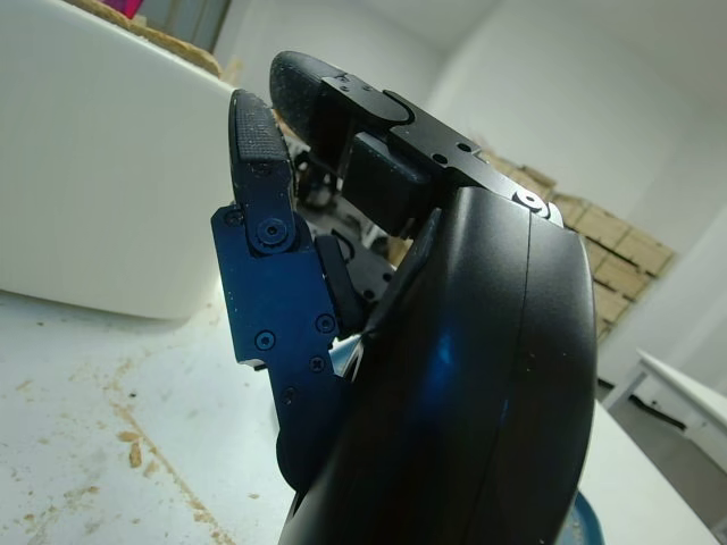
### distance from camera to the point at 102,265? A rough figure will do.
Approximately 19 cm.

